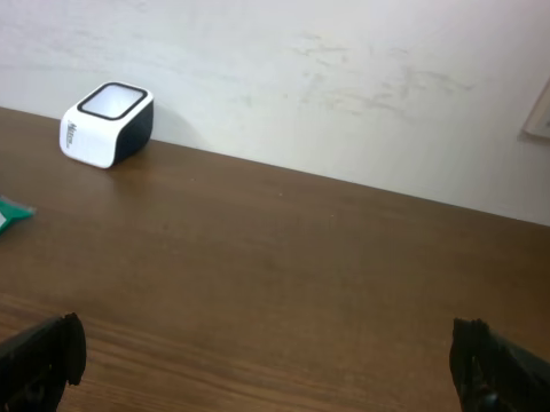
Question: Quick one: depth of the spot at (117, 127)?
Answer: 48.7 centimeters

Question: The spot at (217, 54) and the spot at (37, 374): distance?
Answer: 55.0 centimeters

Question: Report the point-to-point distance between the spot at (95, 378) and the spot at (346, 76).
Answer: 50.0 centimeters

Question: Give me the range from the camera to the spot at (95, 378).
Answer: 24.9 centimeters

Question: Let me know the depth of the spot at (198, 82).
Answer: 58.0 centimeters

